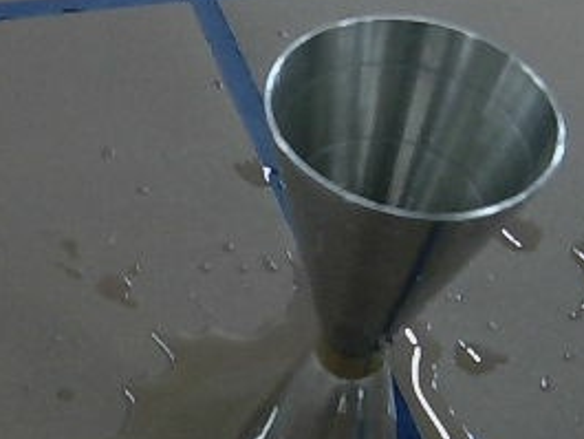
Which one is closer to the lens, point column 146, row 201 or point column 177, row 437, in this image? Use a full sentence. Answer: Between point column 146, row 201 and point column 177, row 437, the one that comes first in depth is point column 177, row 437.
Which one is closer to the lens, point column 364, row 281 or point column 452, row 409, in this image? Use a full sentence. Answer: Between point column 364, row 281 and point column 452, row 409, the one that comes first in depth is point column 364, row 281.
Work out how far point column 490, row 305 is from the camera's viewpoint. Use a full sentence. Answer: In this image, the depth of point column 490, row 305 is roughly 291 millimeters.
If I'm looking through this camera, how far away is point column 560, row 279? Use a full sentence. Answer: Relative to the camera, point column 560, row 279 sits at a depth of 301 millimeters.
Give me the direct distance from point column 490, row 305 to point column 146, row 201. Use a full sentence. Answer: Measured in 3D, the distance from point column 490, row 305 to point column 146, row 201 is 104 millimeters.
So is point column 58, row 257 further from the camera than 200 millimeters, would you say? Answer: Yes
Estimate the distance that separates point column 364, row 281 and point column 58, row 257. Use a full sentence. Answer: Point column 364, row 281 and point column 58, row 257 are 138 millimeters apart.
